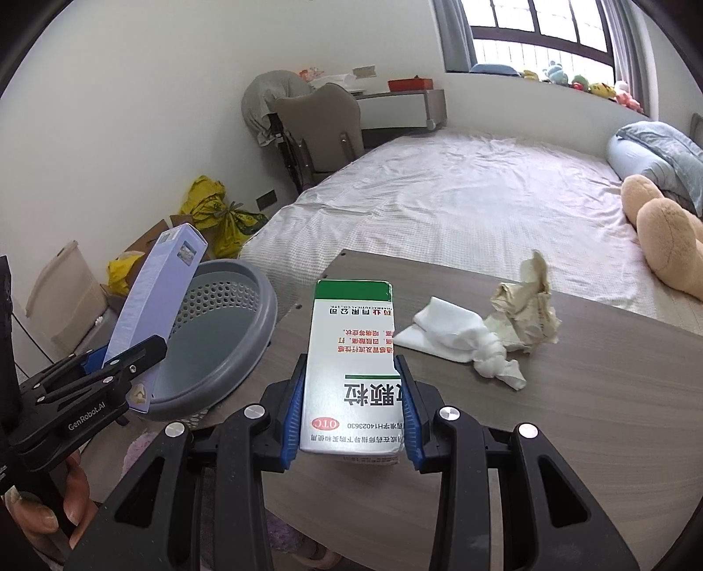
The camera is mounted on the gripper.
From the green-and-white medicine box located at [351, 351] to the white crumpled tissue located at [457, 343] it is 5 inches.
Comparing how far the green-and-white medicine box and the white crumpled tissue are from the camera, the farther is the white crumpled tissue.
